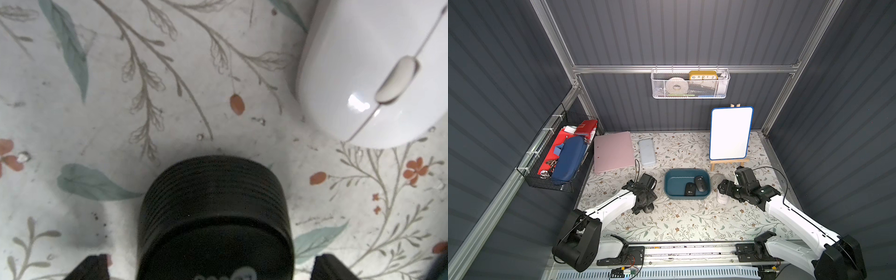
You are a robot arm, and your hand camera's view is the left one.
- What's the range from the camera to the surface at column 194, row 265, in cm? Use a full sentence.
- The surface at column 194, row 265 sits 8.1 cm from the camera.
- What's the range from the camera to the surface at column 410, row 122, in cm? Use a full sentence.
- The surface at column 410, row 122 sits 9.7 cm from the camera.
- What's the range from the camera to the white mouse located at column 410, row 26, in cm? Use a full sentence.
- The white mouse located at column 410, row 26 sits 8.0 cm from the camera.
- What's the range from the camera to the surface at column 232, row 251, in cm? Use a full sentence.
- The surface at column 232, row 251 sits 8.2 cm from the camera.
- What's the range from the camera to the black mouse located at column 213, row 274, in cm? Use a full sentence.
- The black mouse located at column 213, row 274 sits 8.3 cm from the camera.
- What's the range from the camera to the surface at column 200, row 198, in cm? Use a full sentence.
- The surface at column 200, row 198 sits 8.2 cm from the camera.
